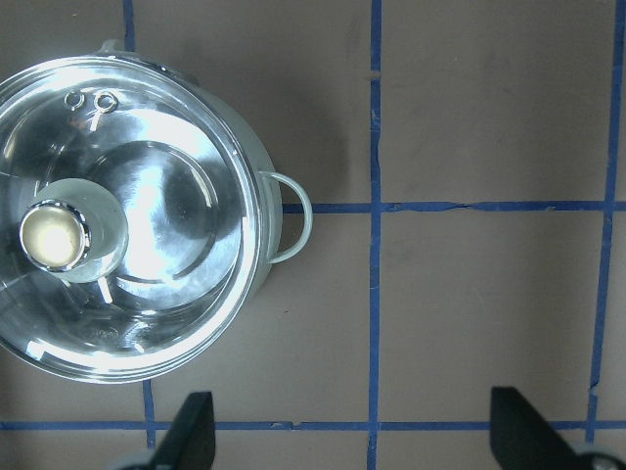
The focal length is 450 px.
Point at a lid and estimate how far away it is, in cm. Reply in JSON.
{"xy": [103, 119], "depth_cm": 38.5}
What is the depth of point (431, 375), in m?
0.477
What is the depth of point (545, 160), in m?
0.447
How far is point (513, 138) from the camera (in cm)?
44.5
